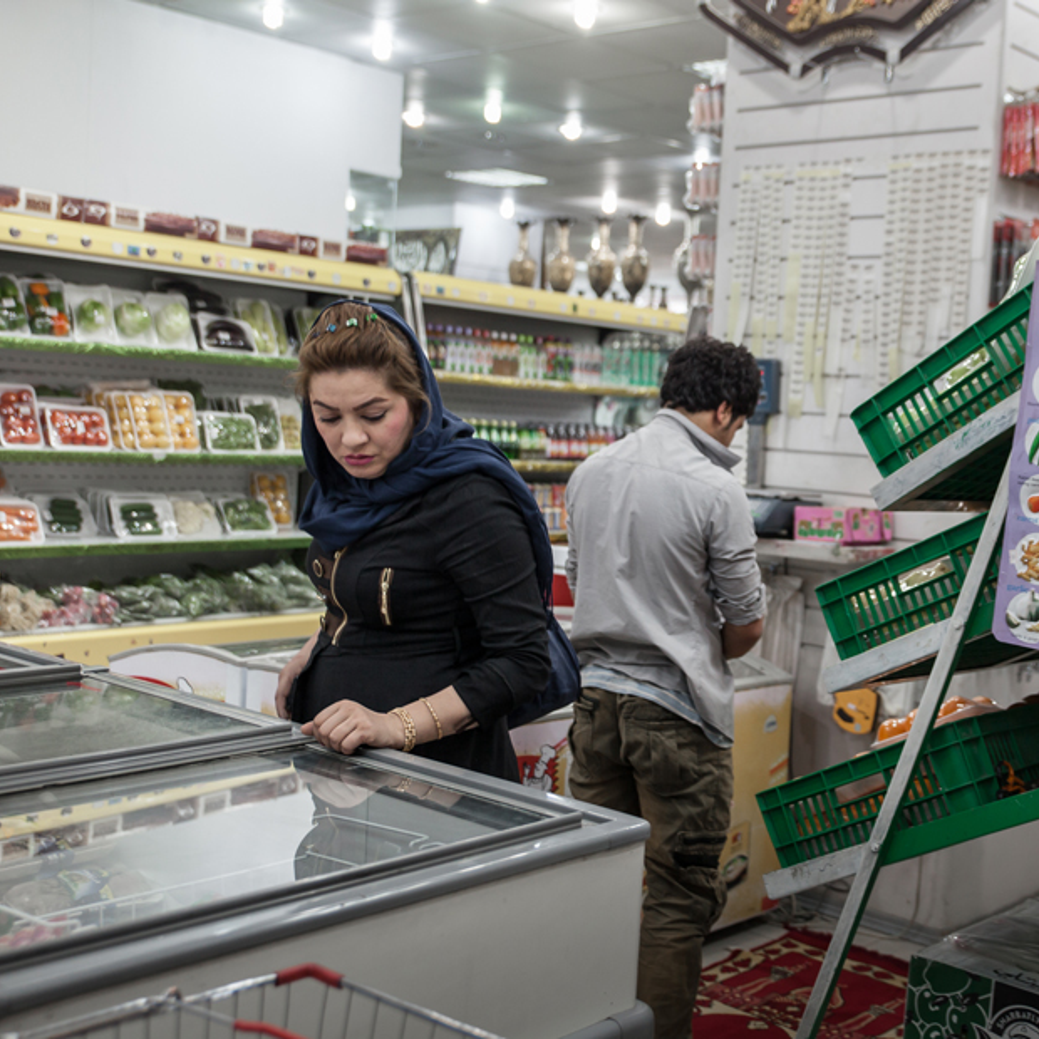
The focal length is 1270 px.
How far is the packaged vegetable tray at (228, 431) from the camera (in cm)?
554.7
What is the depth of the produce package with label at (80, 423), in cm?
504.3
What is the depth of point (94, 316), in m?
5.109
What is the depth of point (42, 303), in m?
4.988
